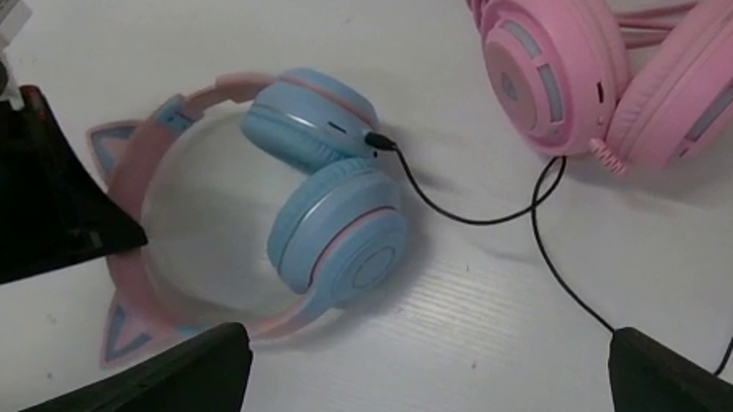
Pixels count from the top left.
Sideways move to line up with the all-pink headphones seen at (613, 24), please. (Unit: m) 0.085 meters to the right.
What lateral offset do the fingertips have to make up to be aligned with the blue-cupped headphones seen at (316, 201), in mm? I'd say 69 millimeters to the left.
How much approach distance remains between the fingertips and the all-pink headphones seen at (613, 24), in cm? Around 20.8 centimeters forward.
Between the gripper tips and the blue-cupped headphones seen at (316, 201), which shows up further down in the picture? In the picture, the gripper tips appear further down.
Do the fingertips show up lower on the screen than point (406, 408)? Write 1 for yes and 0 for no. 0.
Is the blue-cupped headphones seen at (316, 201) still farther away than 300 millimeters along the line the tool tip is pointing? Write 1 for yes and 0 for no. 0
